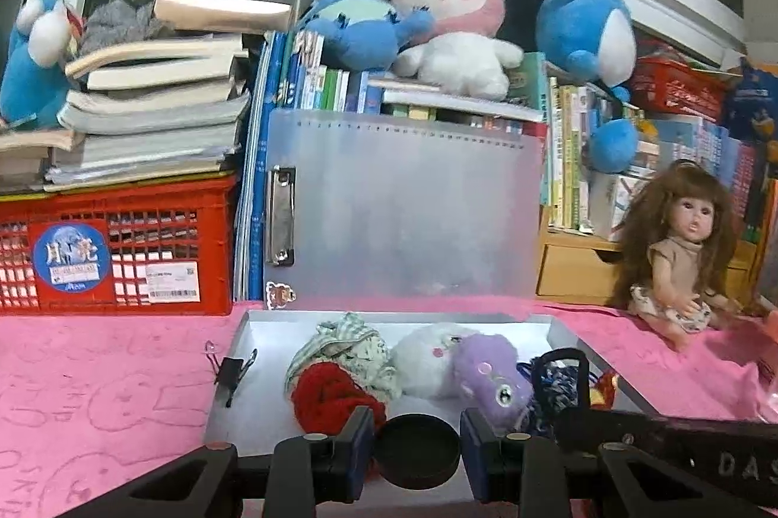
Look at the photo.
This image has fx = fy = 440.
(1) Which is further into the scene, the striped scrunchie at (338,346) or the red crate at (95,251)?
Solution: The red crate is the farther one.
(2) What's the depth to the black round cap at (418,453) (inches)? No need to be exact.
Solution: 5 inches from the camera.
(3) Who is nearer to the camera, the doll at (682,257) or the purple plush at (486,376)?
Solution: The purple plush, I think.
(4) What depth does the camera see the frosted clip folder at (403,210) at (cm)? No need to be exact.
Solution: 46 centimetres or so.
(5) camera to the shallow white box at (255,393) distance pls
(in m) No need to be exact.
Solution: Looks like 0.30 metres.
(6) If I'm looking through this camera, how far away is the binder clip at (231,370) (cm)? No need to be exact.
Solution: 28 centimetres, roughly.
